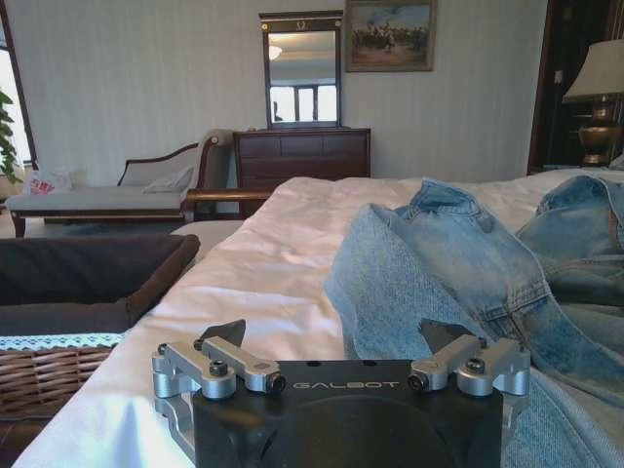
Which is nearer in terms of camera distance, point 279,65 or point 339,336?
point 339,336

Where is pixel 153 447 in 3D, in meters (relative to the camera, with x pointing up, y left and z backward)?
(-0.141, 0.108, -0.260)

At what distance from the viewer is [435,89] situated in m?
3.514

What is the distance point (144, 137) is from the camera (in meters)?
3.690

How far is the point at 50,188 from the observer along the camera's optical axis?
3276 millimetres

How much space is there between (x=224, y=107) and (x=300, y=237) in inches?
123.81

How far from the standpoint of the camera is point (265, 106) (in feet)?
11.762

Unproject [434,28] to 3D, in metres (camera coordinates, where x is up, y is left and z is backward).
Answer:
(1.865, -1.076, -3.374)

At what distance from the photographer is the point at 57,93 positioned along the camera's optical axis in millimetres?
3595

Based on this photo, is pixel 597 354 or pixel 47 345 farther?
pixel 47 345

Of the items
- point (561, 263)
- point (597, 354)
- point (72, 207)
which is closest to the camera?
point (597, 354)

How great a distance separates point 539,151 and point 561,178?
2417 millimetres

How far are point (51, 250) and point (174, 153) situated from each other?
316.1cm

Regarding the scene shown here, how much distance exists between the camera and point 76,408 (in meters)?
0.286

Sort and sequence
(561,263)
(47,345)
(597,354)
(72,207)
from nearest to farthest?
(597,354) → (47,345) → (561,263) → (72,207)

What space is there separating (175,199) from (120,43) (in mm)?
1632

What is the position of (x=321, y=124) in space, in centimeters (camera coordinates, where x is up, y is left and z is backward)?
(107.9, -8.0, -360.1)

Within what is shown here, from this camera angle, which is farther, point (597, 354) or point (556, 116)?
point (556, 116)

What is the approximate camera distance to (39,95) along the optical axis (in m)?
3.601

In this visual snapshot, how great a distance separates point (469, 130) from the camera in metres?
3.600

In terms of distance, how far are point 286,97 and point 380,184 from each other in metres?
2.334

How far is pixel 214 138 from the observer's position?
2.992 m

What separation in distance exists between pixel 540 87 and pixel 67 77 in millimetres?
4313
